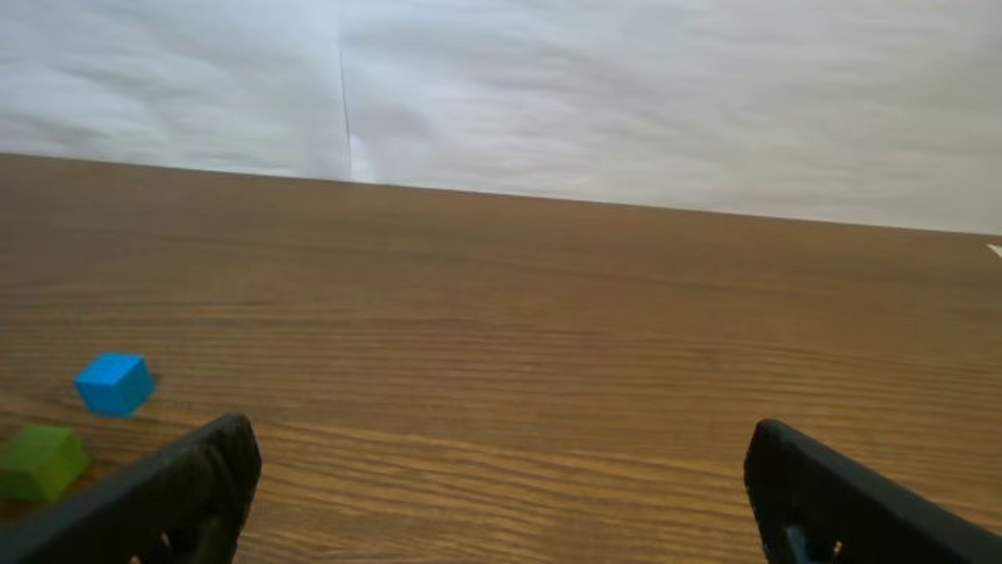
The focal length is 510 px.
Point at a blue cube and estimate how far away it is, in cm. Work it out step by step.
Position in the image: (115, 381)
Edges: (114, 353), (114, 415)
Span in pixels = 415 - 353 = 62 px
Physical span: about 3.9 cm
Distance from the camera = focal length * physical span / span in pixels = 510 * 3.9 / 62 = 32.1 cm
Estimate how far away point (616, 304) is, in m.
0.445
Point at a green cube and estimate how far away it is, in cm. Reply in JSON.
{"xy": [38, 459], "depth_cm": 25.4}
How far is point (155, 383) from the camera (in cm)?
33.9
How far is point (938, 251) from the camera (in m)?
0.566
